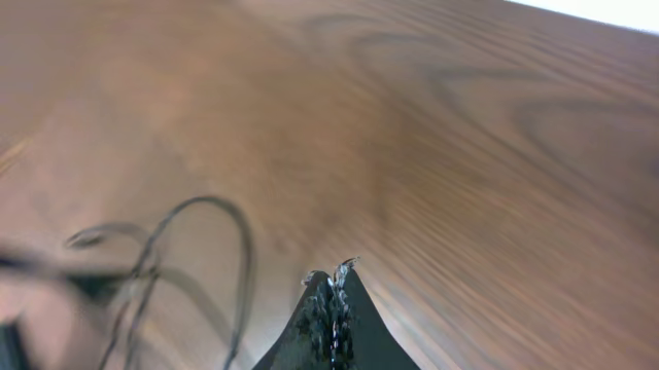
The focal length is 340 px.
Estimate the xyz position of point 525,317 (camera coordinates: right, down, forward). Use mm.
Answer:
(154, 104, 256)

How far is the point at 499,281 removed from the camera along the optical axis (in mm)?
271

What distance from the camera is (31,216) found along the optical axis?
0.63 m

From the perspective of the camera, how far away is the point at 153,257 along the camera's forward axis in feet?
1.48

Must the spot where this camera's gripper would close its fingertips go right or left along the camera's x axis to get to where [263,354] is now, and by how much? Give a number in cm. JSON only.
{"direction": "left", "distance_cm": 6.5}

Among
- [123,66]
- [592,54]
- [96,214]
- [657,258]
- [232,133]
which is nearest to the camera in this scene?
[657,258]

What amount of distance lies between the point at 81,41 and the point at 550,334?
3.030 feet

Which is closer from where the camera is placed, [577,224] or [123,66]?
[577,224]

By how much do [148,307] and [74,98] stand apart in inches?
20.37

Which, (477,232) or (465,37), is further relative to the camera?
(465,37)

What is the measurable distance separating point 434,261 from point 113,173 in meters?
0.52

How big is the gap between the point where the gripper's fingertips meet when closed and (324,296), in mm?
13

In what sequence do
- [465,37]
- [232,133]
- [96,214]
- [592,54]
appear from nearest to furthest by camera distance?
[592,54] < [465,37] < [232,133] < [96,214]

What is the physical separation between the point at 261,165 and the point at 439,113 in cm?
21.6

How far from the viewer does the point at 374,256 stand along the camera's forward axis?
12.65 inches

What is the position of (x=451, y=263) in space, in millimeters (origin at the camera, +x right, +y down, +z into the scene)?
(109, 70, 291)

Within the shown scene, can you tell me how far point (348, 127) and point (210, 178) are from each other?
0.20 m

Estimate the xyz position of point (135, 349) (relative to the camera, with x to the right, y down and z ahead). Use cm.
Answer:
(-24.2, 21.1, 41.9)

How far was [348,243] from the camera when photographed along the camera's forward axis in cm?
33.7

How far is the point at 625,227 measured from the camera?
0.808 feet

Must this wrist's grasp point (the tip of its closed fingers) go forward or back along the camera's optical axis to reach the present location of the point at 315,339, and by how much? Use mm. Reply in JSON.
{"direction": "back", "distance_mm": 29}

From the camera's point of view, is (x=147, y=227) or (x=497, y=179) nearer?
(x=497, y=179)

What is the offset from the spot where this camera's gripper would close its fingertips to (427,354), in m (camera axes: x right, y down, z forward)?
(0.085, 0.108, 0.183)

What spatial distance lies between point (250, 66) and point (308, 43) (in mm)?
94

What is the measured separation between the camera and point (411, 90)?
356 millimetres

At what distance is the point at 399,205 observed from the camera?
32.6cm

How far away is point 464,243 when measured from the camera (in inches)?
11.43
